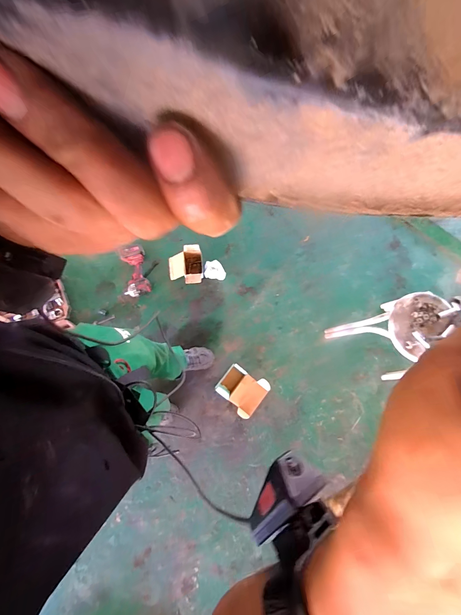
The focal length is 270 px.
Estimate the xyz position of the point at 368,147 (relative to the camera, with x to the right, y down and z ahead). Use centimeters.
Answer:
(4.2, -4.9, 8.3)

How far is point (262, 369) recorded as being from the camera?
4.538 ft

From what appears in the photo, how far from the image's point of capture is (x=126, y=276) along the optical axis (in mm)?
1413

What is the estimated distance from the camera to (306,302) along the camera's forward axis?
1.464m

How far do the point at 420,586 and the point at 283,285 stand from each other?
1.419 m

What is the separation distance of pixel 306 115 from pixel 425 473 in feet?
0.415

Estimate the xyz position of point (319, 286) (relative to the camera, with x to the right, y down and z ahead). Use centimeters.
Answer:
(49.1, -11.8, 149.0)

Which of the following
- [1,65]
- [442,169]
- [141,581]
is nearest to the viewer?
[1,65]

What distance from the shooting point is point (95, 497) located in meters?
0.306

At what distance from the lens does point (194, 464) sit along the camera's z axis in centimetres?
129.3

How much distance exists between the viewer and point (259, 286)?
58.46 inches

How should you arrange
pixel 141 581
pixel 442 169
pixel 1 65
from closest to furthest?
pixel 1 65 → pixel 442 169 → pixel 141 581

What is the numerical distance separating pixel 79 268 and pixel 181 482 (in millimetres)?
1172

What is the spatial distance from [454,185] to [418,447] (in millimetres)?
99

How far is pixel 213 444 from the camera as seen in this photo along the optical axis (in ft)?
4.254

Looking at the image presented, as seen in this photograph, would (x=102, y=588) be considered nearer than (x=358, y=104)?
No

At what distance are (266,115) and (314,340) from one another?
1451mm

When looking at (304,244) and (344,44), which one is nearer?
(344,44)

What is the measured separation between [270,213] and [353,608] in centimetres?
154.6

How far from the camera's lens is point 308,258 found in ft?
4.975

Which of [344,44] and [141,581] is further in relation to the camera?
[141,581]

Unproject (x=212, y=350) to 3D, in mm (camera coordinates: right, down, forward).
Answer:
(-93, 223, 1381)

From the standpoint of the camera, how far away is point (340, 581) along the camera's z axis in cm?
11.6
